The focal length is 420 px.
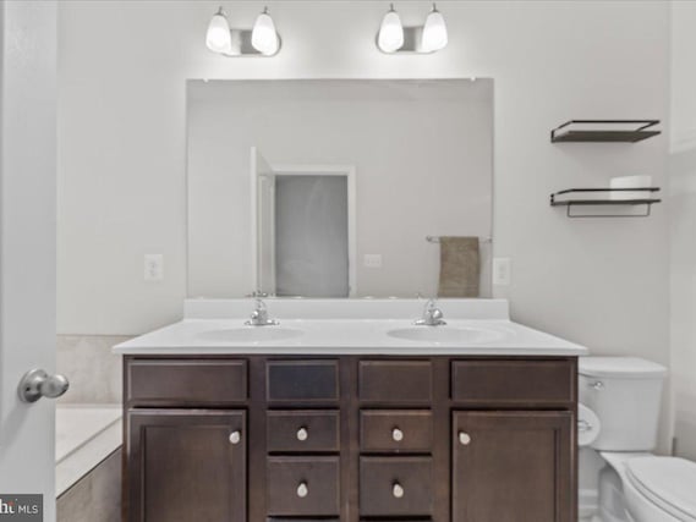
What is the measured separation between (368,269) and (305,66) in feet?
3.25

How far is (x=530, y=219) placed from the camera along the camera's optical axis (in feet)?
6.40

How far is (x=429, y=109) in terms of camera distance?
6.41 ft

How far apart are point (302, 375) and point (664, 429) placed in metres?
1.73

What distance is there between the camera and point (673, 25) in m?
1.93

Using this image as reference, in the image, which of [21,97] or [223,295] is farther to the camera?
[223,295]

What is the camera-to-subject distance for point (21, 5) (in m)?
0.76

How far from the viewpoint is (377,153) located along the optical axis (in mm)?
1950

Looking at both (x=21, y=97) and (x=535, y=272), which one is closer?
(x=21, y=97)

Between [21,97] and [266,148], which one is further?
[266,148]

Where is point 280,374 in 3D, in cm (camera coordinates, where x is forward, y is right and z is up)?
(140, -22, -38)

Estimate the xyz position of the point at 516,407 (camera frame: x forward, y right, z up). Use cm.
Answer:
(139, 56, -48)

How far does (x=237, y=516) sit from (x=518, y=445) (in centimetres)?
94

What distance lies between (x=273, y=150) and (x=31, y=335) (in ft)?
4.48

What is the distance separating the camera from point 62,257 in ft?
6.41

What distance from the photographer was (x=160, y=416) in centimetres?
139

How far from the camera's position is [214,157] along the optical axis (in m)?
1.97

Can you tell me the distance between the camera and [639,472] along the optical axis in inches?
59.2

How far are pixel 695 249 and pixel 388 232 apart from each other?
132 centimetres

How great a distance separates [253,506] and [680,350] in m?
1.91

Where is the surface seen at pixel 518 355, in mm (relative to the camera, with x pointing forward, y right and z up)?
(1389, 563, -311)
